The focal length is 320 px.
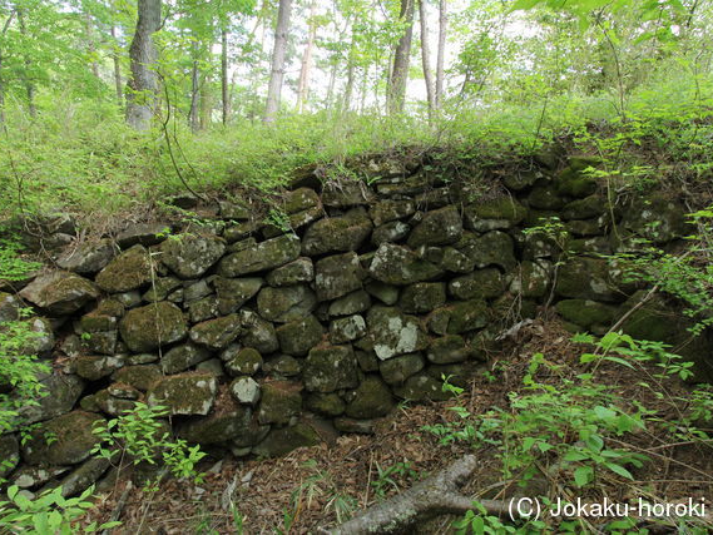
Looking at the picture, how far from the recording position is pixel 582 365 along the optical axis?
2665 mm

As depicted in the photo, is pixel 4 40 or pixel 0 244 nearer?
pixel 0 244

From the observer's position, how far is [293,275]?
3334 mm

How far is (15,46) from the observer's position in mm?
6672

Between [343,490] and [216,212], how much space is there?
2992mm

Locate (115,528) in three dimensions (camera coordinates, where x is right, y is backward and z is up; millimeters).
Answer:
(-1934, -2517, -2090)

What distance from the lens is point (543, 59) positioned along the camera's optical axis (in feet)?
12.6

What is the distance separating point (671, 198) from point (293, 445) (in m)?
4.07

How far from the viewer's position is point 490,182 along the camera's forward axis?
3569 mm

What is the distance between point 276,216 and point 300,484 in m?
2.51

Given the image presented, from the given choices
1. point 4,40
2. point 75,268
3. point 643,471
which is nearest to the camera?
point 643,471

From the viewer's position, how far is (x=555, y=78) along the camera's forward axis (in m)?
3.90

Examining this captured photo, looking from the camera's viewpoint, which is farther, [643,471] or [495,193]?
[495,193]

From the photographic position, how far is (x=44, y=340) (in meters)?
2.77

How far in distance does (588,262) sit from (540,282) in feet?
1.43

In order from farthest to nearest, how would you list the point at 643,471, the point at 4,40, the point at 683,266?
the point at 4,40, the point at 683,266, the point at 643,471

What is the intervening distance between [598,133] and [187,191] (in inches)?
173

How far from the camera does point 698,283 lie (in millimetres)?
2261

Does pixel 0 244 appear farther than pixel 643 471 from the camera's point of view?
Yes

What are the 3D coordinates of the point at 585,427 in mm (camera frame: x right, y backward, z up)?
(981, -1442, -689)

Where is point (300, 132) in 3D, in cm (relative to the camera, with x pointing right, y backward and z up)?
(-69, -388, 163)

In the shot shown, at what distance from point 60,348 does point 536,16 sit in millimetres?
7213

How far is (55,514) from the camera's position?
111 centimetres
